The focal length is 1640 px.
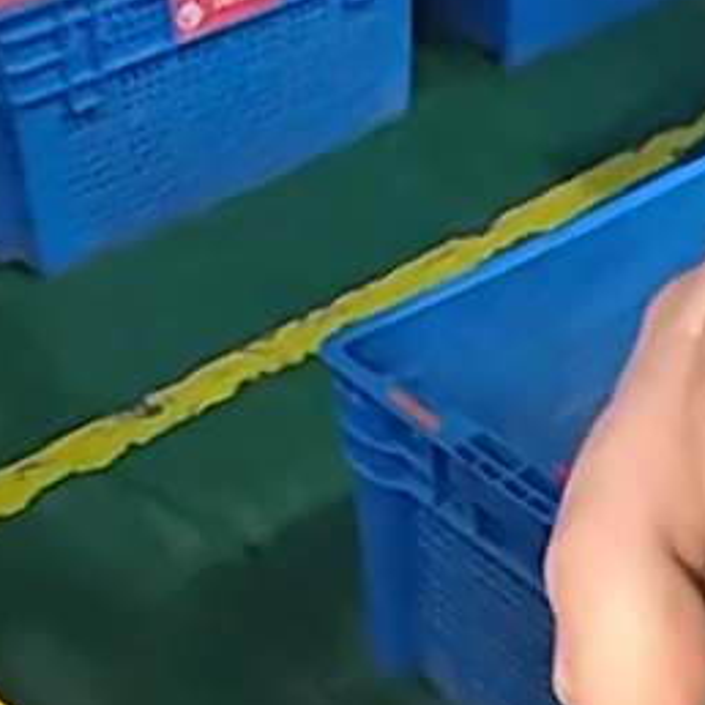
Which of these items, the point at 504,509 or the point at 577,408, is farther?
the point at 577,408

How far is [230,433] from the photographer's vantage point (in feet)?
5.086

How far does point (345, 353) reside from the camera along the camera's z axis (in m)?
1.146

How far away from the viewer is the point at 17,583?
1.383 metres

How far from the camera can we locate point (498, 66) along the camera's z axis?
2.078 meters

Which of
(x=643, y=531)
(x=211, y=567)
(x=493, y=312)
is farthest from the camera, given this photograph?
(x=211, y=567)

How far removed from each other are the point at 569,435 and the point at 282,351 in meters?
0.415

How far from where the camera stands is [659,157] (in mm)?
1820

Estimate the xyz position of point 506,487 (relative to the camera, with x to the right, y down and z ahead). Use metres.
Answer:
(0.094, 0.083, 0.994)

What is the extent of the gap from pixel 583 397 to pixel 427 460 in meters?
0.200

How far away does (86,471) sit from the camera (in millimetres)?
1503

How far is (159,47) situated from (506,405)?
0.633 m

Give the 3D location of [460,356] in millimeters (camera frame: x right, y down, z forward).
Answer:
(80, 3, 1205)

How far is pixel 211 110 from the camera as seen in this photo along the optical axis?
175.5 centimetres

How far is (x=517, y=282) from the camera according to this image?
1.228 meters

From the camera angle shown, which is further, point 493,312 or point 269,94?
point 269,94

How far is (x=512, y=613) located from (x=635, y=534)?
908mm

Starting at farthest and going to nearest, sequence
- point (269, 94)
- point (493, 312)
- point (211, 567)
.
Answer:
point (269, 94) → point (211, 567) → point (493, 312)

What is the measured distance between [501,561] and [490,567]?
0.028 metres

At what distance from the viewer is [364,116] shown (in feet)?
6.288

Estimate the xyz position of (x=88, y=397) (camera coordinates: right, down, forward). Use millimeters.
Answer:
(-275, 48, 1750)

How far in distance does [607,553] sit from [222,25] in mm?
1559

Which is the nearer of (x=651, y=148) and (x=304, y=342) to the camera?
(x=304, y=342)
